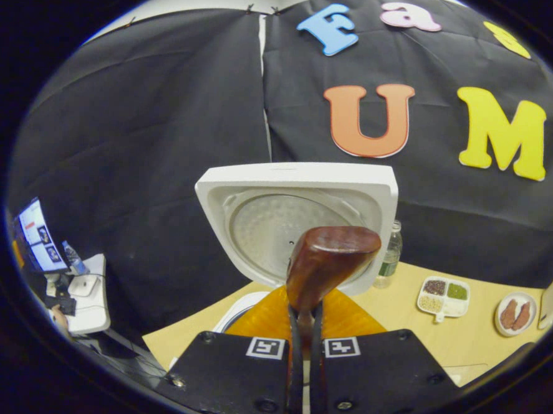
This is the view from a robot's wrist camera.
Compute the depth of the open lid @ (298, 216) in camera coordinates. 19.8 cm.
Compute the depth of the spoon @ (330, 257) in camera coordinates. 7.2 cm.
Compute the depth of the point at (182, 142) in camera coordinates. 81.5 cm.
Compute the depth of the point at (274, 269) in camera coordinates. 26.1 cm.
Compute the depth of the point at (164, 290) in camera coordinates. 86.1 cm.
